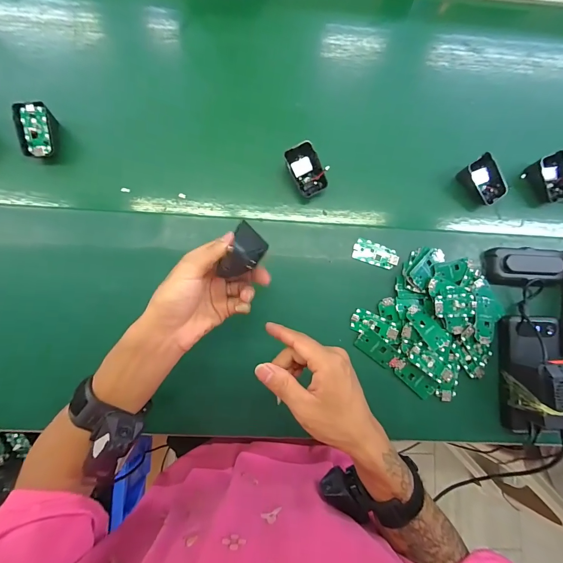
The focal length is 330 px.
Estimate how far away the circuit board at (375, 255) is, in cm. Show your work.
Edge pixels: (353, 246), (398, 262)
Real size: about 6.9 cm
Size in pixels = sqrt((398 - 353)^2 + (262 - 246)^2) = 48 px
Depth = focal length * real size / size in pixels = 330 * 6.9 / 48 = 47.4 cm
